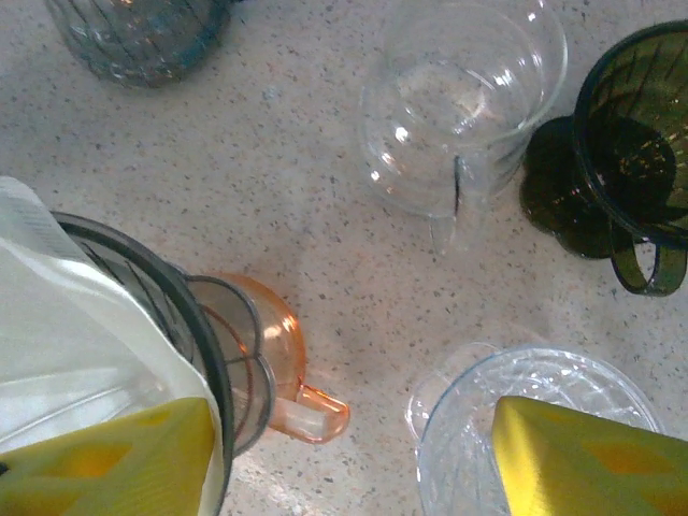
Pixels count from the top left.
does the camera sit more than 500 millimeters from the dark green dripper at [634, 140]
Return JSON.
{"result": false}

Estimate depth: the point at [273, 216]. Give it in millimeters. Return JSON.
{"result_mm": 268}

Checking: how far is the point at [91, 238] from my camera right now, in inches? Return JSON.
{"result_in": 4.2}

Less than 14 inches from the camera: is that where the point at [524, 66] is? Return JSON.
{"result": true}

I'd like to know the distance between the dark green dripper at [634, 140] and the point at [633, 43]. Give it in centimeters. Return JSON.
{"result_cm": 6.0}

